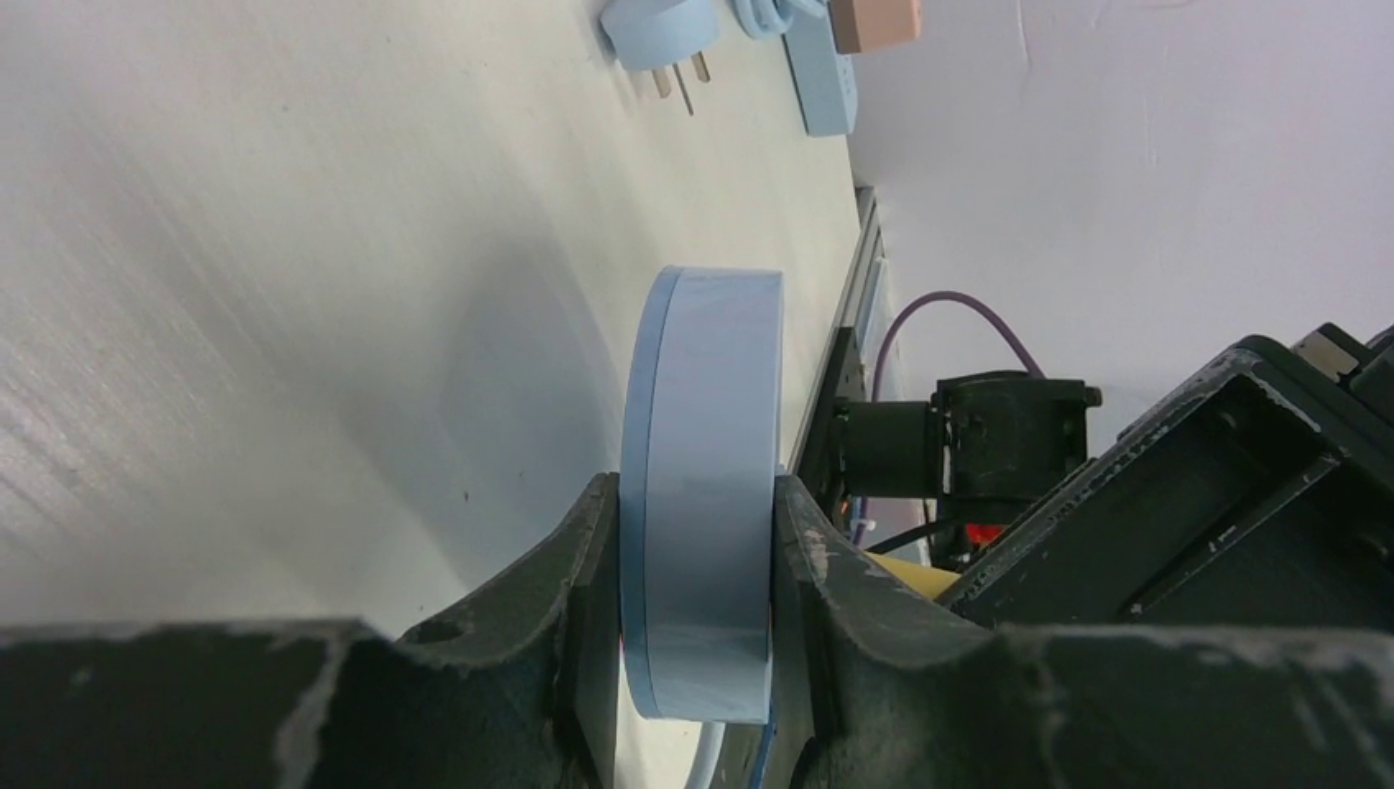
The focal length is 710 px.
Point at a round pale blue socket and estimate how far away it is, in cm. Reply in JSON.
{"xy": [699, 447], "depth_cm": 12.4}
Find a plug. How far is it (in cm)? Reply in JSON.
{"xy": [655, 48], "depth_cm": 21.7}
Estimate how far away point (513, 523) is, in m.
0.18
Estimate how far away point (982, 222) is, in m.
0.67
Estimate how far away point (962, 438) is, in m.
0.40
